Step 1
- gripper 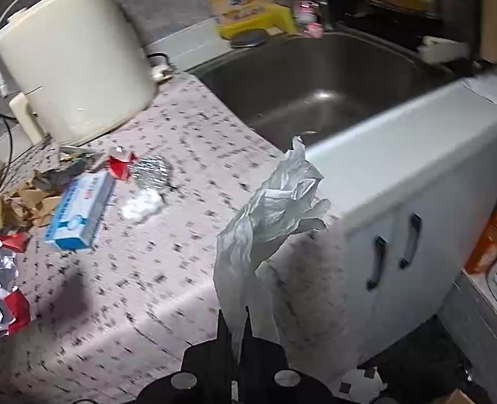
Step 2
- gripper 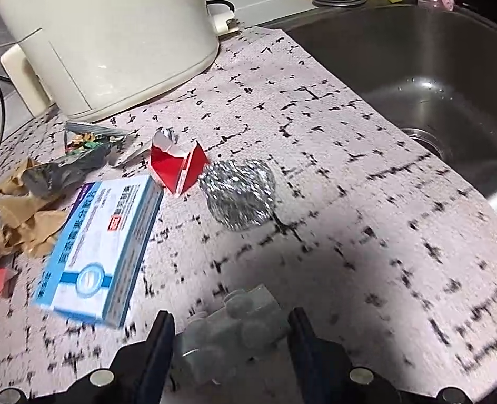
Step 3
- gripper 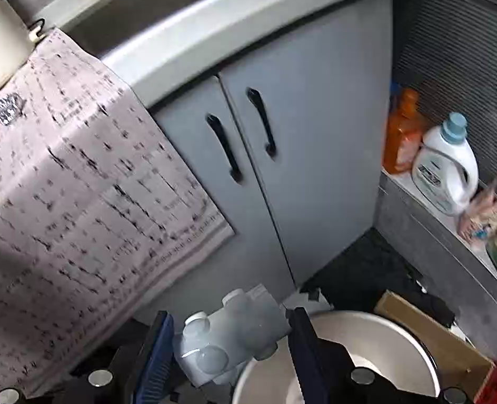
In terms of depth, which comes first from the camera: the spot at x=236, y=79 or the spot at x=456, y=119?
the spot at x=236, y=79
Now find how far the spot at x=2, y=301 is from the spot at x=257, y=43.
444 millimeters
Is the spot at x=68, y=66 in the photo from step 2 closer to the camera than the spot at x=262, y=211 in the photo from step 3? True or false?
true
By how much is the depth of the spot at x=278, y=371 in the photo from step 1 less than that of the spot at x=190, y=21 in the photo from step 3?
240 millimeters
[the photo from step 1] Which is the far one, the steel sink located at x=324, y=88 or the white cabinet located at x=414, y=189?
the steel sink
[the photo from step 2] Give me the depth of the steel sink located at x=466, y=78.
397 millimeters
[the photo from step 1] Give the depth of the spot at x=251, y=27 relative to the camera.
631 millimeters
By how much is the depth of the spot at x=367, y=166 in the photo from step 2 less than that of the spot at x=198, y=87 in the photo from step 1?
284 millimeters
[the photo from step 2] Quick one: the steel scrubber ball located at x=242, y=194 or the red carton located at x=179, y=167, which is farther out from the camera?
the red carton
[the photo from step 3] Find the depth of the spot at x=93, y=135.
281 millimeters
